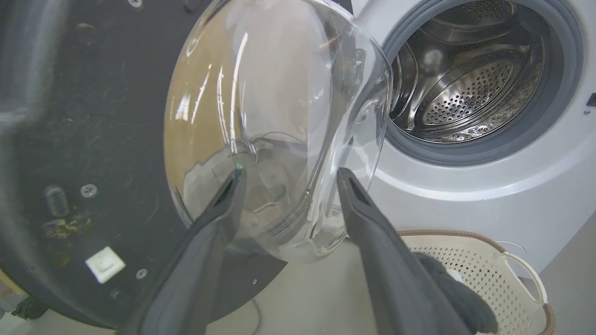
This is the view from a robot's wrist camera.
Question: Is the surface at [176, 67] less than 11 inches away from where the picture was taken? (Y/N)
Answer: Y

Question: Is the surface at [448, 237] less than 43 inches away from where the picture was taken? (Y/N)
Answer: Y

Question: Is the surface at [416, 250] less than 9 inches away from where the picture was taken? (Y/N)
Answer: N

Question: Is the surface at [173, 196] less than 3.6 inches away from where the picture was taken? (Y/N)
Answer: N

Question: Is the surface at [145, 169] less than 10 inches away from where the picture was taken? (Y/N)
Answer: Y

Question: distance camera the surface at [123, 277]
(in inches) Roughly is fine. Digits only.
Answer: 6

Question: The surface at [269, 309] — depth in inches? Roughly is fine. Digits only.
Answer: 22

